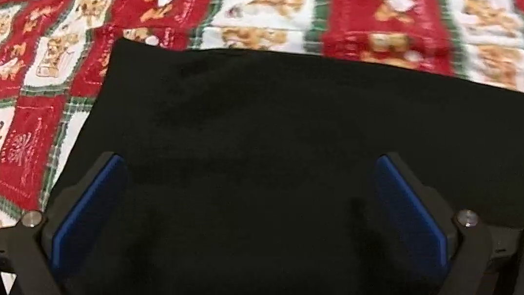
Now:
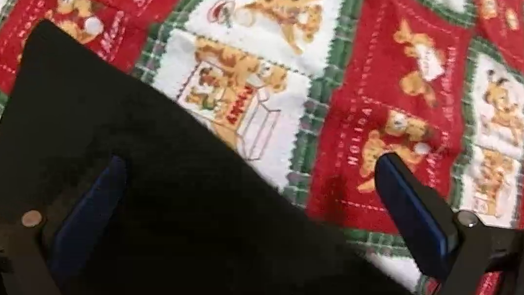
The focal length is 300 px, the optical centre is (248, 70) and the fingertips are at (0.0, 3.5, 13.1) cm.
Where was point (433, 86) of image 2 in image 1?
[407, 13]
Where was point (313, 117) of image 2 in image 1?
[312, 52]
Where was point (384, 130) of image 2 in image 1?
[372, 49]
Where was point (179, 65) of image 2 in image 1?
[213, 46]
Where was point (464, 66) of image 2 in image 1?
out of view
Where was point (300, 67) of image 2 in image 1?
[295, 27]
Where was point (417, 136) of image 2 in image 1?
[401, 46]
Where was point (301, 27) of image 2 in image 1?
[290, 5]
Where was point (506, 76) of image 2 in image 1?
out of view
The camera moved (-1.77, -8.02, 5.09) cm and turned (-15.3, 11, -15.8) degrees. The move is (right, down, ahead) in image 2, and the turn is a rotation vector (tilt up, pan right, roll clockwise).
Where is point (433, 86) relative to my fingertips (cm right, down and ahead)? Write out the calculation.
Same point in image 1: (407, 13)
Lens distortion: noticeable, but triangulation still works here
Corrected for the turn = (407, 13) rotated by (15.3, -11, 15.8) degrees = (367, -28)
Disparity in y = -28 − 86 = -114 px
Pixels from centre = -28 − 70 = -98 px
Depth = (focal length × move down − pixels from centre × move ahead) / disparity = (300 × (-8.02) − (-98) × 5.09) / (-114) = (-2406 − (-498.82)) / (-114) = -1907.18 / (-114) = 16.7 cm
Right of the camera ≈ 11.9 cm
Down from the camera ≈ 1.0 cm
From the fingertips = (right, down, depth) − fingertips = (11.9, 1.0, 16.7) − (0.0, 3.5, 13.1) = (11.9, -2.5, 3.6) cm
Would the fingertips close on that exact spot? no
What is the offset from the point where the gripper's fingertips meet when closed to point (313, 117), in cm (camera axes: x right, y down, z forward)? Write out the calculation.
Same point in image 1: (312, 52)
Lens distortion: small
Corrected for the turn = (312, 52) rotated by (15.3, -11, 15.8) degrees = (269, -18)
Disparity in y = -18 − 117 = -135 px
Pixels from centre = -18 − 70 = -88 px
Depth = (focal length × move down − pixels from centre × move ahead) / disparity = (300 × (-8.02) − (-88) × 5.09) / (-135) = (-2406 − (-447.92)) / (-135) = -1958.08 / (-135) = 14.5 cm
Right of the camera = (x − centre x) × depth / focal length = (313 − 248) × 14.5 / 300 = 3.1 cm
Down from the camera = (y − centre y) × depth / focal length = (117 − 70) × 14.5 / 300 = 2.3 cm
From the fingertips = (right, down, depth) − fingertips = (3.1, 2.3, 14.5) − (0.0, 3.5, 13.1) = (3.1, -1.2, 1.4) cm
Would the fingertips close on that exact spot? no
